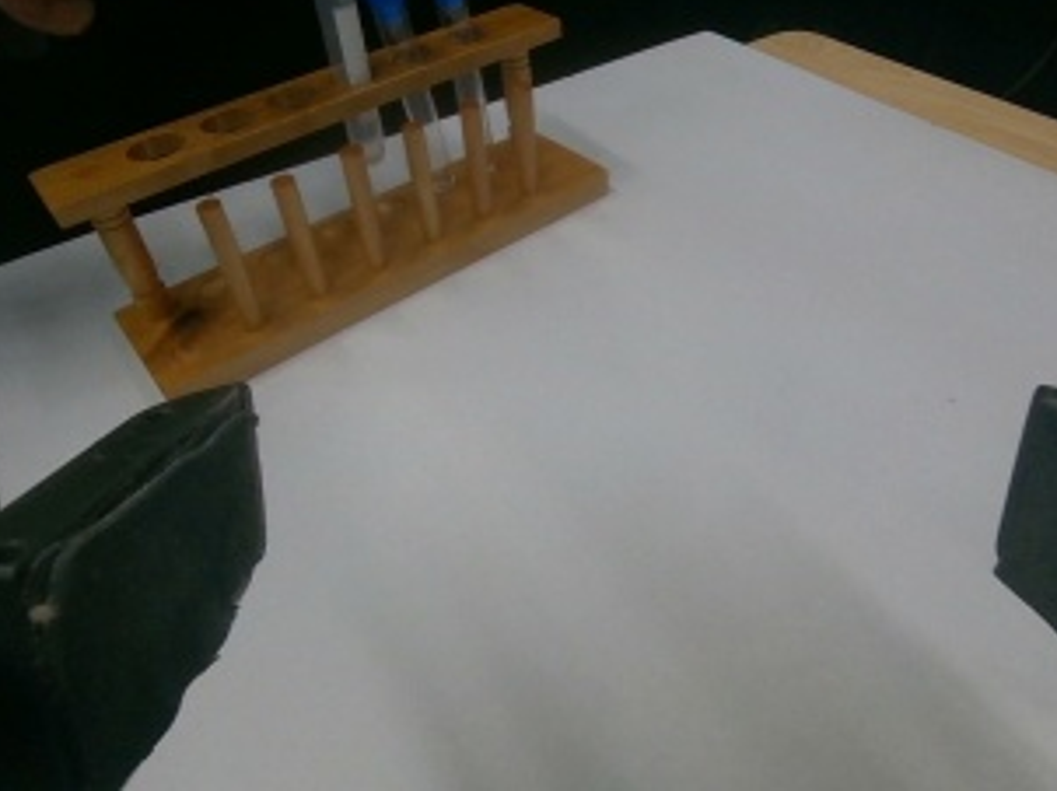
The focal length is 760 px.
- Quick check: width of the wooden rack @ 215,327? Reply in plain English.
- 0.106 m, roughly.
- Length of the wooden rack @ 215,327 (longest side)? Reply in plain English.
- Approximately 0.200 m.
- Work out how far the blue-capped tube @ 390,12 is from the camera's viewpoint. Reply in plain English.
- The depth is 0.330 m.
